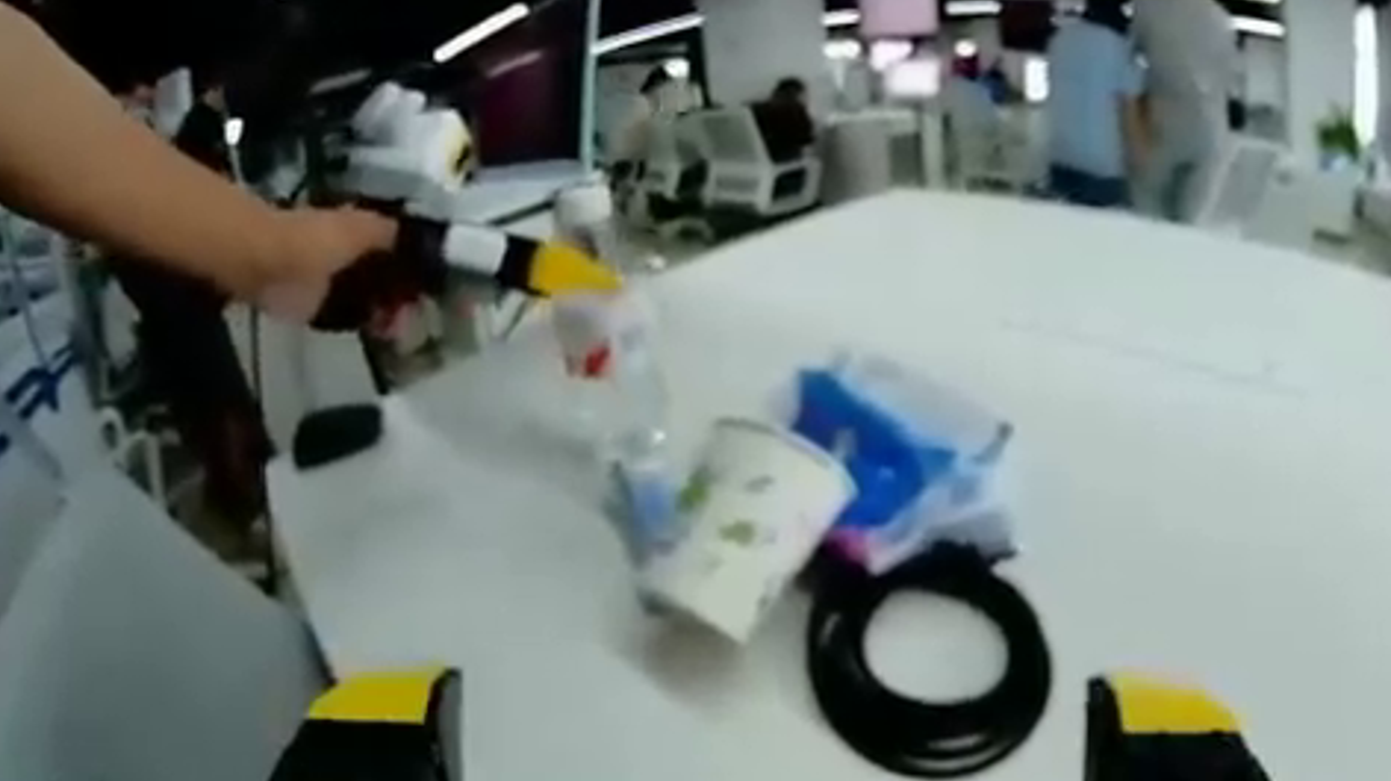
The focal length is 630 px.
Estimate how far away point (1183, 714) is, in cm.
7.7
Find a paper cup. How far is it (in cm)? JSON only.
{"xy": [764, 496], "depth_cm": 24.4}
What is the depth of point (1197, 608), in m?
0.233
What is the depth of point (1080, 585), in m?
0.265
